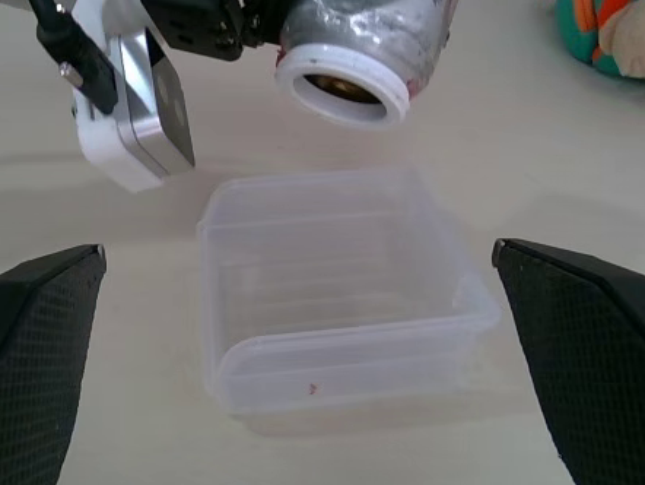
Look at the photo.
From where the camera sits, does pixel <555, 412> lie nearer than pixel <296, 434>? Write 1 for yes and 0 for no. 1
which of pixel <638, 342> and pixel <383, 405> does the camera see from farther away pixel <383, 405>
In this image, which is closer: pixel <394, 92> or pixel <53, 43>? pixel <53, 43>
